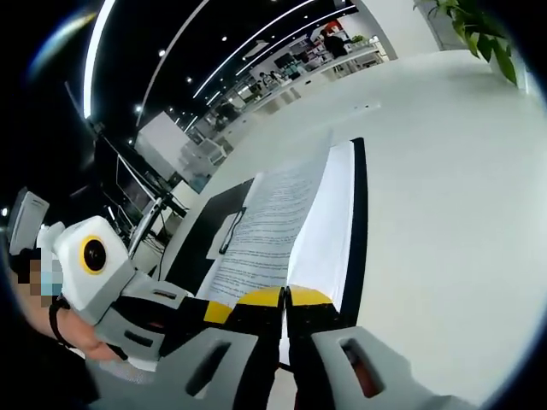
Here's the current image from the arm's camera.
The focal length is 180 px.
Give the depth of the top page located at (x=269, y=225) relative to the camera. I need it in cm.
24
Range to the spot at pixel (x=190, y=147)? I need it in cm.
332
What is the true 3D distance from the top page located at (x=269, y=225) to the plain white page located at (x=329, y=222)? I need it in cm.
9
